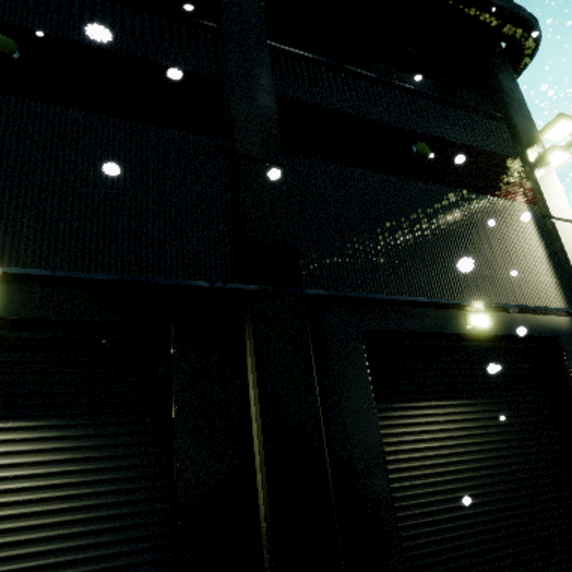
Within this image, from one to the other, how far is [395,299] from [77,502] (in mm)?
5499

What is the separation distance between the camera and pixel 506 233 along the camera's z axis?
10.7 metres

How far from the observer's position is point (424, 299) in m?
8.45

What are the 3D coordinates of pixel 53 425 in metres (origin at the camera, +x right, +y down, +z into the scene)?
(-2.79, 1.70, 5.96)

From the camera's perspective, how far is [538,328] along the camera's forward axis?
9.71 m

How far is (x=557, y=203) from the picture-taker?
463 inches

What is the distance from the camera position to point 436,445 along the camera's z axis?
790 centimetres

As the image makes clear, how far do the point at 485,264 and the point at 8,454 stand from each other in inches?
350

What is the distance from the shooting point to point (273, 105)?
363 inches

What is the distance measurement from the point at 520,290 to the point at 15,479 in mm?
9473

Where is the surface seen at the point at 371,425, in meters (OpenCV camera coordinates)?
(1.34, 2.14, 7.22)

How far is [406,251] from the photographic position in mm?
9186

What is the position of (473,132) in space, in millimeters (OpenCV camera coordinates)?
(4821, -3881, 12039)

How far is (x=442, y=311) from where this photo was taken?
29.0 ft

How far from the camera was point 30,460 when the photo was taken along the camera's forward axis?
5.72 meters

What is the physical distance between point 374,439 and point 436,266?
3843mm
